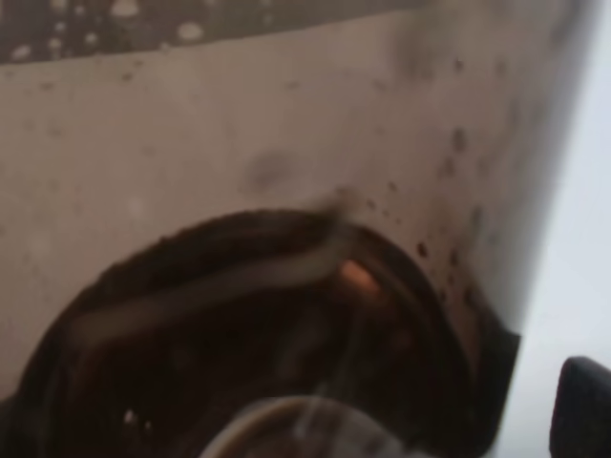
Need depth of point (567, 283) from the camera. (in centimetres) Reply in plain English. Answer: In camera coordinates, point (567, 283) has a depth of 20.0 cm.
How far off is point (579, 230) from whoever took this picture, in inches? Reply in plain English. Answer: Along the camera's viewing axis, point (579, 230) is 8.5 in out.
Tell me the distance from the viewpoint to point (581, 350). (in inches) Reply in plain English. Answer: Along the camera's viewing axis, point (581, 350) is 7.1 in out.
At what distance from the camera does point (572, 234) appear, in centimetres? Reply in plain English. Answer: The z-distance from the camera to point (572, 234) is 21.4 cm.
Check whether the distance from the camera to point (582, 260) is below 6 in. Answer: no
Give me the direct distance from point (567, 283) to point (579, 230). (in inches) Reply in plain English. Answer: The estimated distance from point (579, 230) to point (567, 283) is 1.0 in.
